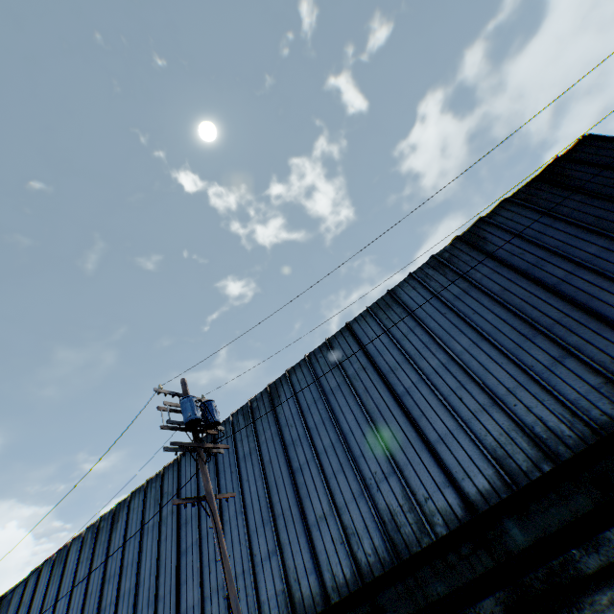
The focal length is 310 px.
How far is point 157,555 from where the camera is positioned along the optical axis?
1543cm

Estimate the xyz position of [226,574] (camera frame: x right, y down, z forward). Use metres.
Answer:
(-1.91, 6.38, 7.33)

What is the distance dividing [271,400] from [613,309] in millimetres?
14696

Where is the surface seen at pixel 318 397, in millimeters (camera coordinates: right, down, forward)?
(545, 4480, 15172)

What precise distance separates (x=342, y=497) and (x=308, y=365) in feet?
21.1

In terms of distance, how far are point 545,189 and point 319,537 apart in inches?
703

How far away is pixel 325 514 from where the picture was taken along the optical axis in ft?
39.1

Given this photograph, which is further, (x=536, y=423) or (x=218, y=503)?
(x=218, y=503)

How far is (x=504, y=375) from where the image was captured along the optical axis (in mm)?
11023

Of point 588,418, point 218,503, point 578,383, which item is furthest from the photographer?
point 218,503

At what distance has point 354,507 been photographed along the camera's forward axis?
11.5 m

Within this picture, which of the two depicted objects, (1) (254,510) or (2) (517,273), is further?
(1) (254,510)

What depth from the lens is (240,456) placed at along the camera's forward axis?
52.4ft

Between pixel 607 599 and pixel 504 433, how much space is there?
4081mm

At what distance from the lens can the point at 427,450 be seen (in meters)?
11.1

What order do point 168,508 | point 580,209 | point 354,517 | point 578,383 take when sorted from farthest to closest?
point 168,508 → point 580,209 → point 354,517 → point 578,383

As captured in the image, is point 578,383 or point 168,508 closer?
point 578,383

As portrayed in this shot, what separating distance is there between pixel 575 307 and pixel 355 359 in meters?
8.68

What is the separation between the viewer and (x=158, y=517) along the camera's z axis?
1675cm

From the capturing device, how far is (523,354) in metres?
11.0

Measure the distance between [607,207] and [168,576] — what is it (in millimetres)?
24963

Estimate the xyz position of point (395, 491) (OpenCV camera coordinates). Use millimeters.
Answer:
(3175, 6608, 10984)

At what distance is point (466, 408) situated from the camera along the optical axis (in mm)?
11141
